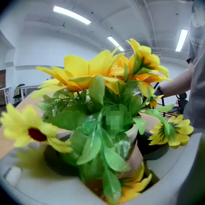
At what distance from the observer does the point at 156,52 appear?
1.822m

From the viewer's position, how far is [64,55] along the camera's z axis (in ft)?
6.814

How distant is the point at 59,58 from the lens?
202.4 centimetres

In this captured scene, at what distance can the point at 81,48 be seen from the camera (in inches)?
93.72

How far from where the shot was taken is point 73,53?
230.5 centimetres

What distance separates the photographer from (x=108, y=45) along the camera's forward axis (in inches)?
111.08

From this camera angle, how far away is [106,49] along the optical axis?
2.919 meters
